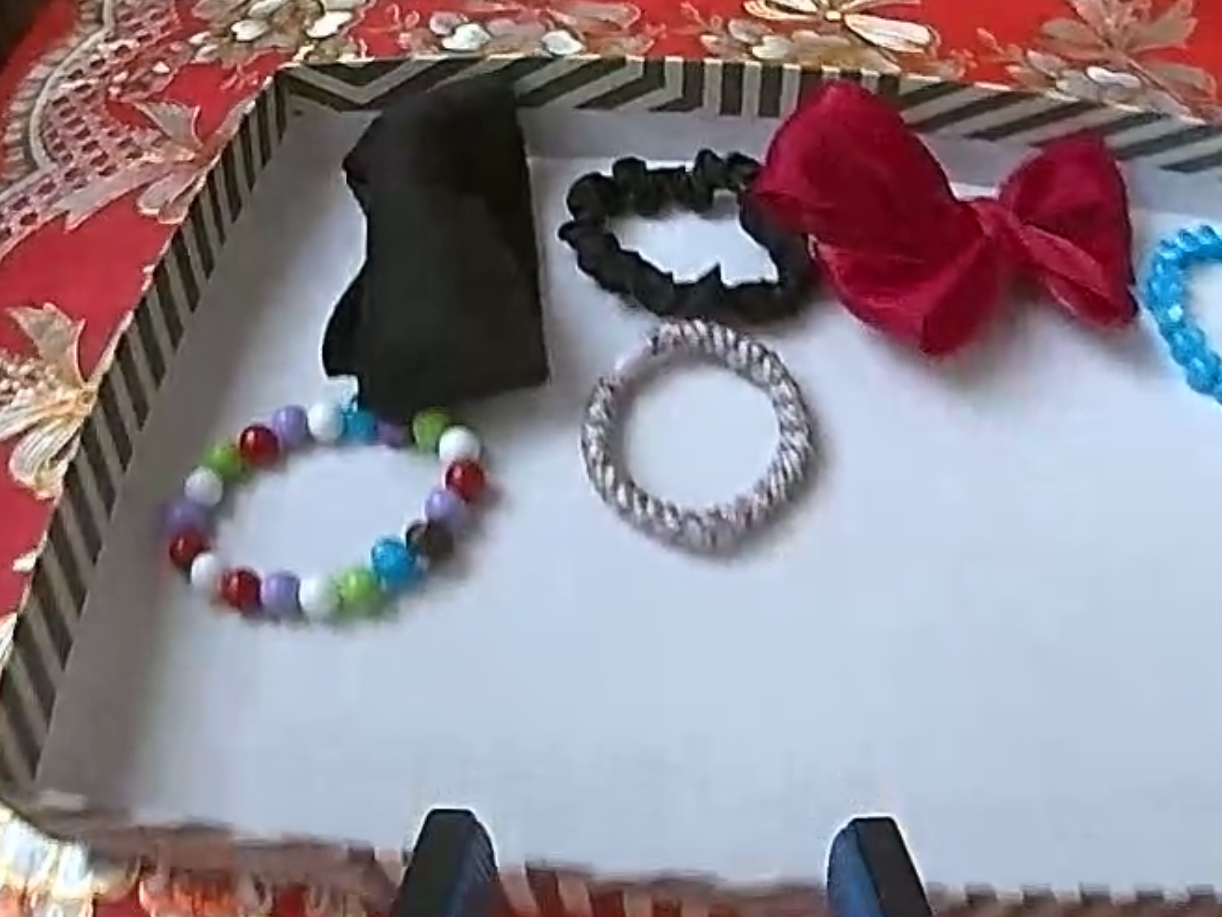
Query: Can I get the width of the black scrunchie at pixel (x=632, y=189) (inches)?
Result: Looks like 2.6in.
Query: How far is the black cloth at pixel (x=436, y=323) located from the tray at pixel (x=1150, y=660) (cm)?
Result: About 18.0cm apart.
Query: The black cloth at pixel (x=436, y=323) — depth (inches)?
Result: I'd say 10.1in.
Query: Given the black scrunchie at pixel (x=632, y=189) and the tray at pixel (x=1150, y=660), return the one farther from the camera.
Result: The black scrunchie, I'd say.
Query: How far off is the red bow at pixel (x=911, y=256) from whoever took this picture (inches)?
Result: Roughly 11.0in from the viewpoint.
